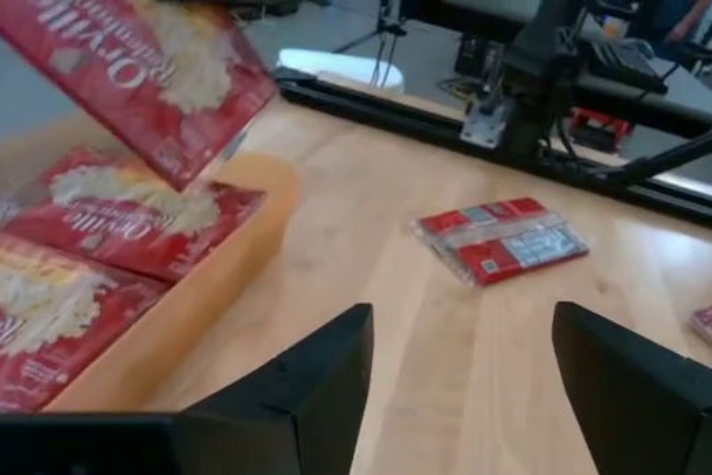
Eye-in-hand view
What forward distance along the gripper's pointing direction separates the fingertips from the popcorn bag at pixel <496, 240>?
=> 31.3 centimetres
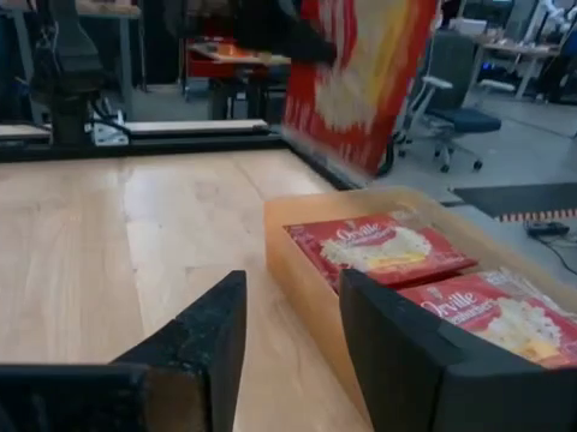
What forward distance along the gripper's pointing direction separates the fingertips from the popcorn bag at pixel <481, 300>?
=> 15.7 centimetres
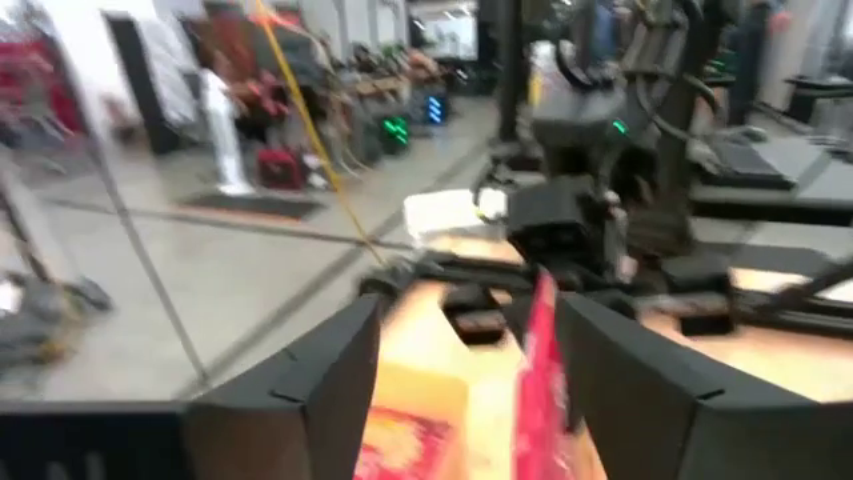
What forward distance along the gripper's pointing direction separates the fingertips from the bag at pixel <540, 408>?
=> 5.4 centimetres
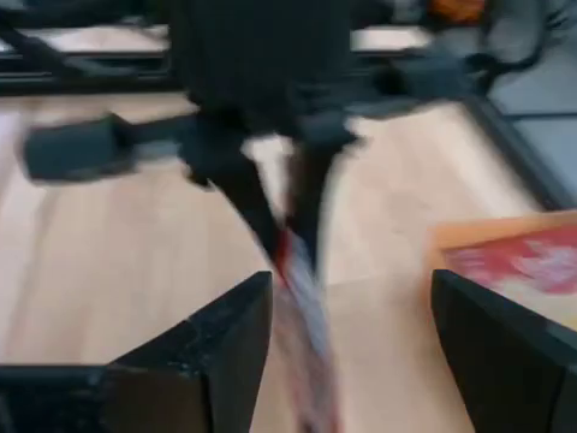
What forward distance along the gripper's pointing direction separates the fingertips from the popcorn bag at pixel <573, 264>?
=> 17.1 centimetres
